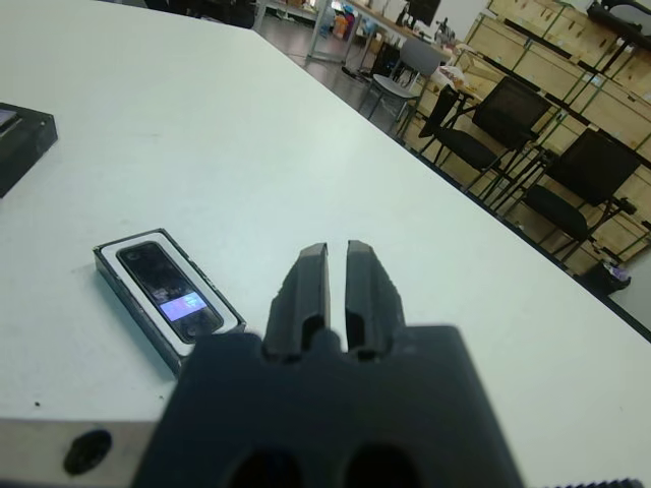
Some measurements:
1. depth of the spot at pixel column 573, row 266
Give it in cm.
224.5 cm
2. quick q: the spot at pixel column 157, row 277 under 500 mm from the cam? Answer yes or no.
yes
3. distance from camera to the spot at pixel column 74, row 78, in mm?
358 mm
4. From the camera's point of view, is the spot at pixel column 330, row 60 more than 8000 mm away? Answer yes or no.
no
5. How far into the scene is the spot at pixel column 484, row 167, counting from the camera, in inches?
80.3 in
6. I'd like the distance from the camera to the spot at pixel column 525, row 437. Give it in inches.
10.4 in
